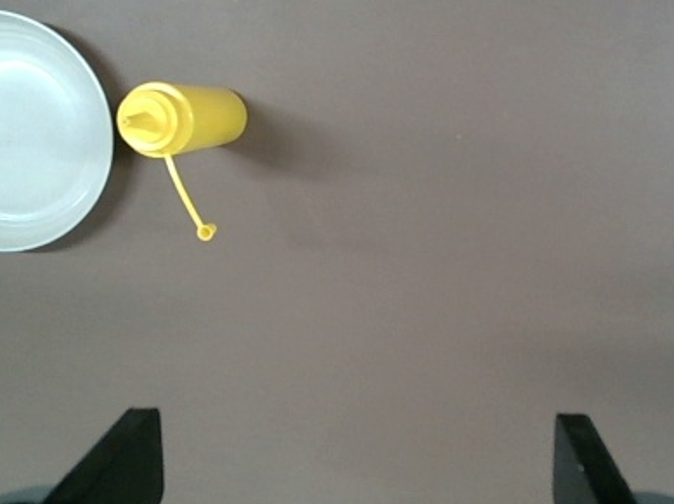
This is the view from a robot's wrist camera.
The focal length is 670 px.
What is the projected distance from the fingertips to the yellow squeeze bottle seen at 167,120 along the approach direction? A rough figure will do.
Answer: 28 centimeters or so.
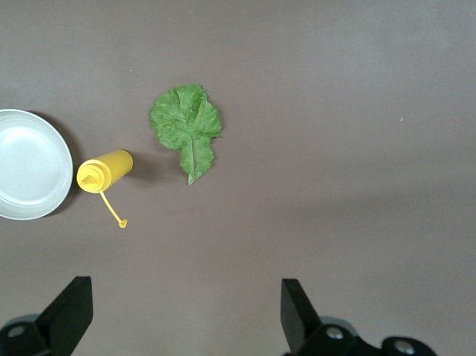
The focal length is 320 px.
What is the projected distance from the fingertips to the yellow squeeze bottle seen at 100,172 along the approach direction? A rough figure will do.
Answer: 29 centimeters or so.
